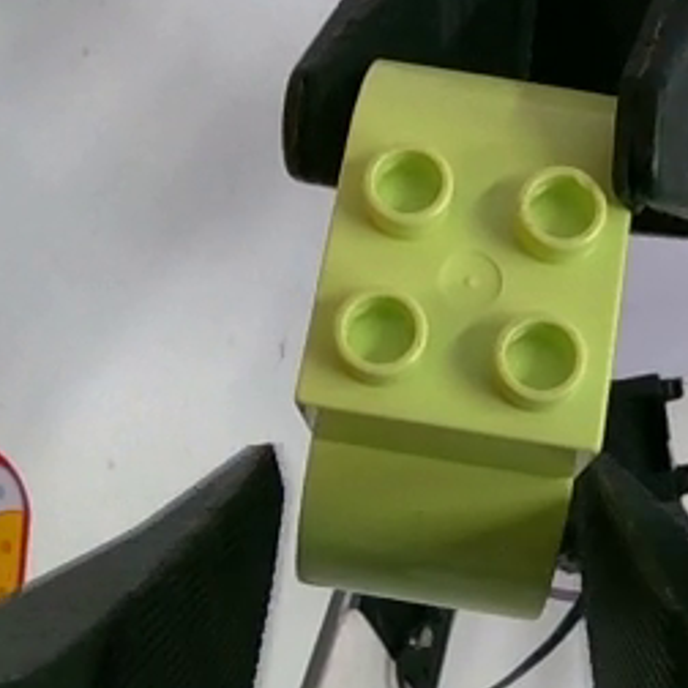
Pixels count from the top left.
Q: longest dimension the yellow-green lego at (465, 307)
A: Approx. 6 centimeters.
